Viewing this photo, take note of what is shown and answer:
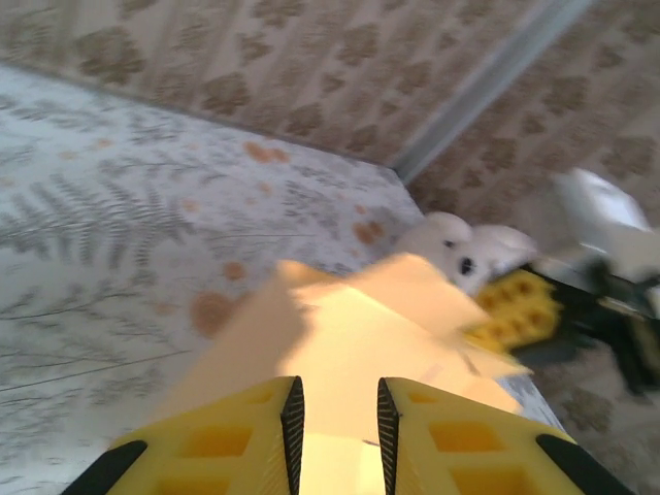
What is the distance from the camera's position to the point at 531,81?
0.68 meters

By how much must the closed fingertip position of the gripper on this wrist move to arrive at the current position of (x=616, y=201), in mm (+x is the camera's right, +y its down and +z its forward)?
(117, -54, 74)

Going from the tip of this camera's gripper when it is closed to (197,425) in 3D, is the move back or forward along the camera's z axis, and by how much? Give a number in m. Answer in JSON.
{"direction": "back", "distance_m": 0.024}

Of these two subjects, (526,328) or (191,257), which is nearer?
(526,328)

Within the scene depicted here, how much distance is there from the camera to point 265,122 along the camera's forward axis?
23.57 inches

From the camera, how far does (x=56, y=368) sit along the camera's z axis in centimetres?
24.2

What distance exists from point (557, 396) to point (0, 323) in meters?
0.72

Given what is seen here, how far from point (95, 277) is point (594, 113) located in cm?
69.5

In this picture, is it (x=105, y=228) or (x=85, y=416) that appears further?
(x=105, y=228)

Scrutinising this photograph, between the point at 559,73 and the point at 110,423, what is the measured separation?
0.76m

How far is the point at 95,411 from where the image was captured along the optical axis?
9.48 inches

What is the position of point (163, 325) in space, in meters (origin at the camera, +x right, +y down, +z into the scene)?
(-0.128, 0.058, 0.302)

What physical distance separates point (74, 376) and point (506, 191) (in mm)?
678

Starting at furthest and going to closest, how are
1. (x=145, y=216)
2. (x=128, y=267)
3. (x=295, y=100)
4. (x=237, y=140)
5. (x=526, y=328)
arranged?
(x=295, y=100)
(x=237, y=140)
(x=145, y=216)
(x=128, y=267)
(x=526, y=328)

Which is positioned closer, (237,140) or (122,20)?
(122,20)

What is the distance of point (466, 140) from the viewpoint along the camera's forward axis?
2.506 feet

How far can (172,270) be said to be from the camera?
33.7cm

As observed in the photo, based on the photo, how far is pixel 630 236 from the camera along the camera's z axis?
0.15 m

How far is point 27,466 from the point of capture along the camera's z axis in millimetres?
208

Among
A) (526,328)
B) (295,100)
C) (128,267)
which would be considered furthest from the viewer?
(295,100)

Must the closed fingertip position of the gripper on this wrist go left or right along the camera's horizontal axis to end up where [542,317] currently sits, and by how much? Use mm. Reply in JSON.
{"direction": "right", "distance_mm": 112}

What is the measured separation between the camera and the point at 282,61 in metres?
0.53

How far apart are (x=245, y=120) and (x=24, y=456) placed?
47.4 cm

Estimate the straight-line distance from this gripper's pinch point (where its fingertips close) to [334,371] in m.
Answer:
0.15

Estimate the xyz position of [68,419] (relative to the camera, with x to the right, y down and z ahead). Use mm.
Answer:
(-154, 99, 231)

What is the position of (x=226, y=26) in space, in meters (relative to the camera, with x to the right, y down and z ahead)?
(-0.122, -0.253, 0.455)

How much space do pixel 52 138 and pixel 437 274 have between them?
34.7cm
